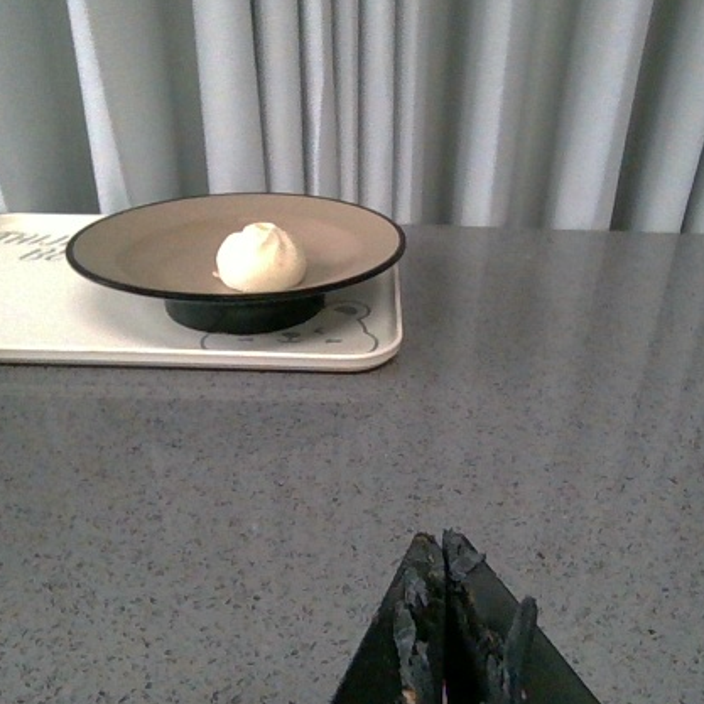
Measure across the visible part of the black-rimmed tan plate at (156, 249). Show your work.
True size ~ 19.9 cm
Opposite edges: (70, 264), (392, 264)
Size in pixels = 392 - 70 = 322 px
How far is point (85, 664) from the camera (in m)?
0.227
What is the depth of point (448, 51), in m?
0.614
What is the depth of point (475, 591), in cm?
8.3
